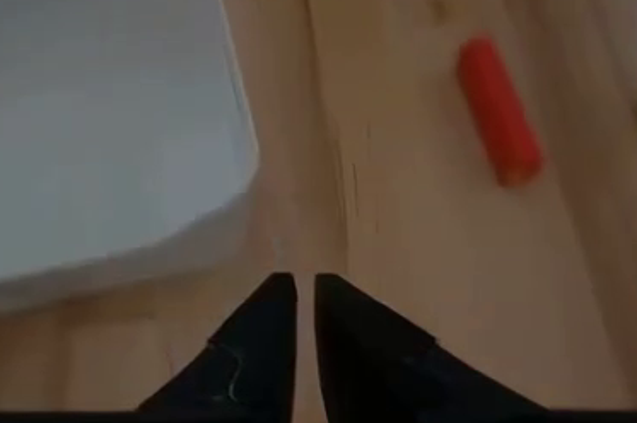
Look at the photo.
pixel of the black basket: can't see any black basket
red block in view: yes
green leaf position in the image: not visible
